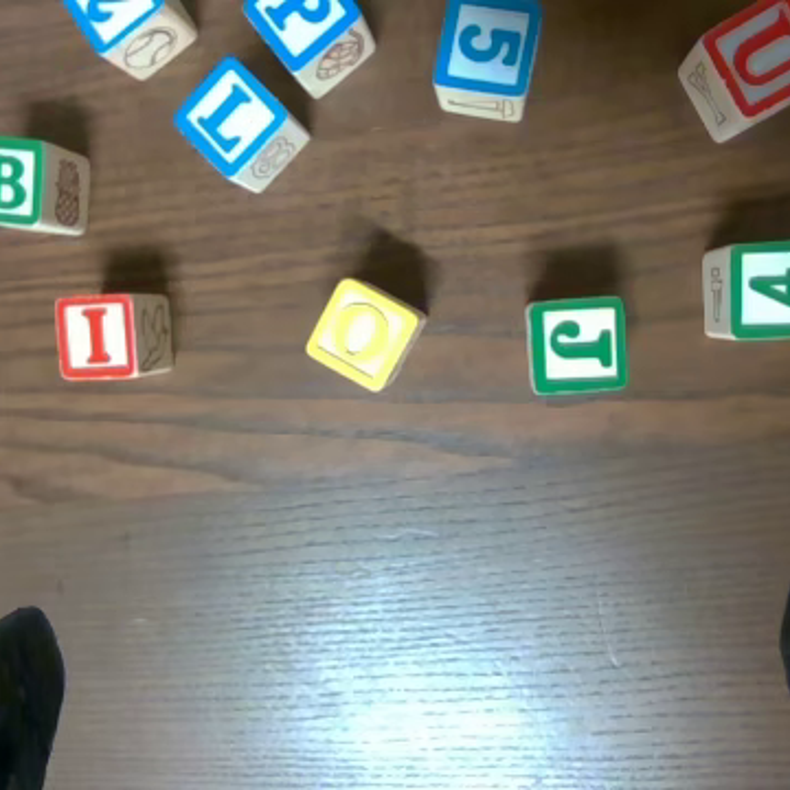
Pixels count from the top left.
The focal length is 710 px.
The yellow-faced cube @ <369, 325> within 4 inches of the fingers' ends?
No
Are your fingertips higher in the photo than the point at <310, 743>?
Yes
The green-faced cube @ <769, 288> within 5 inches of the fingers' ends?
No
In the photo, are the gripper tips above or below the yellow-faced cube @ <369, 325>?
Below
